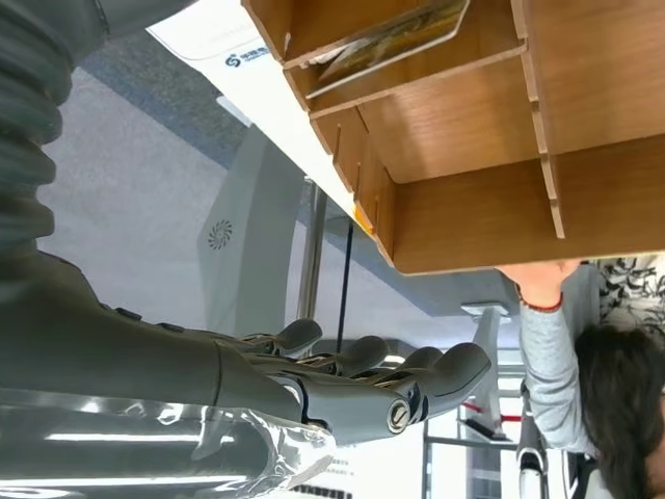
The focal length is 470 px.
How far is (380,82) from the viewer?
19.6 centimetres

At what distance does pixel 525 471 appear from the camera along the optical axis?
2073 millimetres

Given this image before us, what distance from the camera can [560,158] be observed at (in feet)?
0.796

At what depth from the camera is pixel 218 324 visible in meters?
1.295

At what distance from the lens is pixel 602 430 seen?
2.666ft

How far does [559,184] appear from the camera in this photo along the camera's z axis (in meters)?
0.239

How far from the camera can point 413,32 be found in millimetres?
149

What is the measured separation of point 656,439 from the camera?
79.5 cm

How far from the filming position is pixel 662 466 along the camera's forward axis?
2.596 feet
